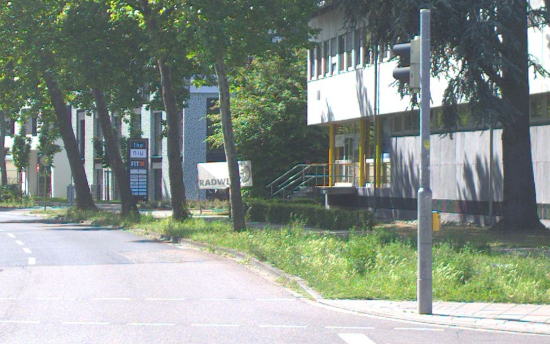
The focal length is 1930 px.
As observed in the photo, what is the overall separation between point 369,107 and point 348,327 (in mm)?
57198

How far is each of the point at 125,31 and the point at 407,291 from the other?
4202 cm

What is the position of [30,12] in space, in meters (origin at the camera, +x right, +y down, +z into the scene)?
(-8.73, -5.65, 68.76)

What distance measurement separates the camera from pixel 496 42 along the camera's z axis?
143 ft

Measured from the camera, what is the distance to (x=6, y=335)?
18.0 metres

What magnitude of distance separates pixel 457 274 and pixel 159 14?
31.4 metres

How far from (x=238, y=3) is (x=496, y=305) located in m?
19.5

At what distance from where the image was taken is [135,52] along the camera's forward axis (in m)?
64.0

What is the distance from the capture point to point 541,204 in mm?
47486

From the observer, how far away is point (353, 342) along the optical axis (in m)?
17.8

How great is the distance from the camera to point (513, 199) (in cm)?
5887

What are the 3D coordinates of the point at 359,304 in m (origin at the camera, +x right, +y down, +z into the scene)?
(0.97, 1.51, 22.31)

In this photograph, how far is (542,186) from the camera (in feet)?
156

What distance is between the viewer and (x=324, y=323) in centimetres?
1991

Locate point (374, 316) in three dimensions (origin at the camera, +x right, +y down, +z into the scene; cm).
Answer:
(106, 153, 2068)

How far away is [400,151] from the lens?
74.9 meters

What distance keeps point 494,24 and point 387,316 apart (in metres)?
23.6
